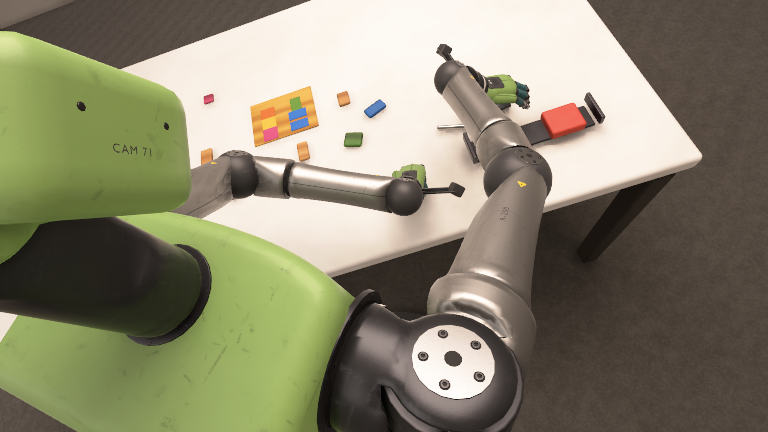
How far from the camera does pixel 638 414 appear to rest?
1309mm

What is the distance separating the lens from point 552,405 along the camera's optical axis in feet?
4.483

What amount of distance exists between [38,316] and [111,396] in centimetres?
10.4

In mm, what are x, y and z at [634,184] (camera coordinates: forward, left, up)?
(929, -590, 74)

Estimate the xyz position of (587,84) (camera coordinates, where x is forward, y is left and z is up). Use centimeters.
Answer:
(102.4, -52.8, 34.1)

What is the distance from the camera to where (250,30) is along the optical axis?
1382 millimetres

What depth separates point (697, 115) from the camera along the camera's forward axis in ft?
5.551

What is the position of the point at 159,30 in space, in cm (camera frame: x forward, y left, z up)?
(270.3, 153.8, 127.1)

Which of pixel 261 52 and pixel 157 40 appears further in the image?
pixel 157 40

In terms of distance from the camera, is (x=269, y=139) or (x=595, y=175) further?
(x=269, y=139)

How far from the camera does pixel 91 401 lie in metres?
0.288

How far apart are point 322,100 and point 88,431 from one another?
102.9cm

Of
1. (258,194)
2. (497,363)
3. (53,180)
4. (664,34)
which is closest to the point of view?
(53,180)

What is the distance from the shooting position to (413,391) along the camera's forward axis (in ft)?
0.907

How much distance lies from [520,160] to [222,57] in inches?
47.13

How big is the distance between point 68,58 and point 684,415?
1.730m

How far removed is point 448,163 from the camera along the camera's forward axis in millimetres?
1010

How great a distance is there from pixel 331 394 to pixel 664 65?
2.187 meters

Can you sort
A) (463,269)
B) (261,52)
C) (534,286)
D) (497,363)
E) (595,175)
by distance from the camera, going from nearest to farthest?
(497,363)
(463,269)
(595,175)
(261,52)
(534,286)

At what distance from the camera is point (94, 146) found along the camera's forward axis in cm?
16.0

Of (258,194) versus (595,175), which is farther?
(595,175)

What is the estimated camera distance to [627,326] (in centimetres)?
142.0

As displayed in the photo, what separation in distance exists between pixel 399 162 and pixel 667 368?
1.177 meters
